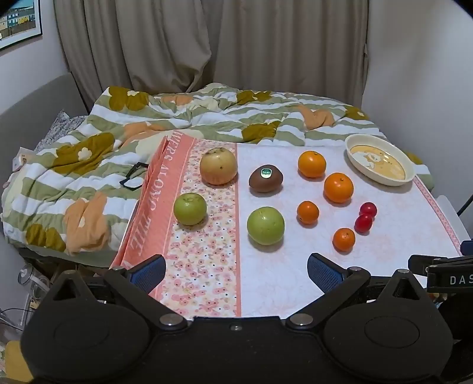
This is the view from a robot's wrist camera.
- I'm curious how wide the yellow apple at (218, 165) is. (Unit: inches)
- 2.8 in.
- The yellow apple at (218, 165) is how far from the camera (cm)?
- 39.5 cm.
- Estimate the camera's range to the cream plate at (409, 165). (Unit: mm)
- 440 mm.
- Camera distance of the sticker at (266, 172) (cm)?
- 38.9 cm.
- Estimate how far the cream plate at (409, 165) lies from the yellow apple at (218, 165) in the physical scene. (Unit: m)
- 0.487 m.
